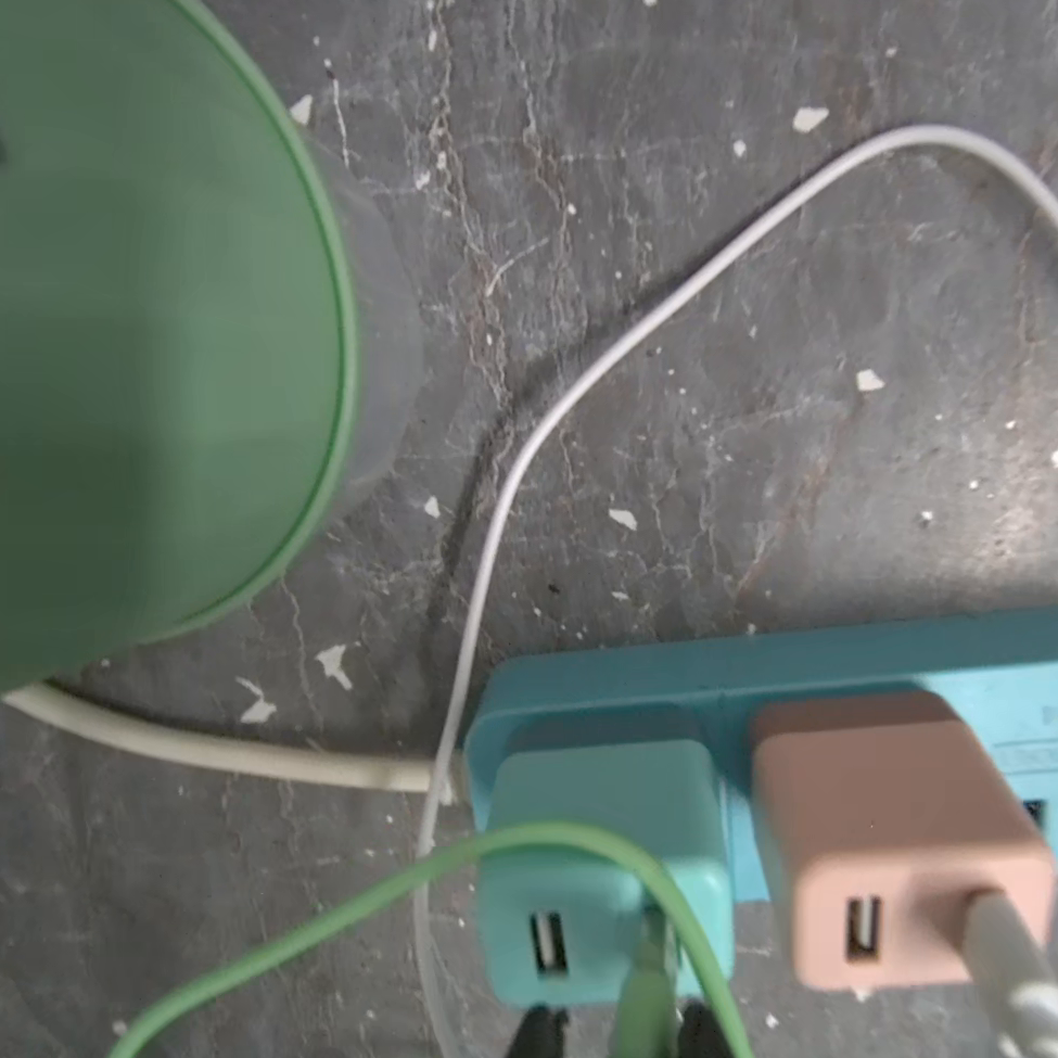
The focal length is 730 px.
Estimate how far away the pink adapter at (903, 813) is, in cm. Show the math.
Real size ≈ 4.9 cm
Edges: (891, 694), (922, 986)
Size in pixels = √((922 − 891)² + (986 − 694)²) = 294 px
Distance = focal length × real size / size in pixels = 730 × 4.9 / 294 = 12.2 cm
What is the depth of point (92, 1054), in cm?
21.7
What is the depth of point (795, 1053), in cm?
21.5
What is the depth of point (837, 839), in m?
0.112
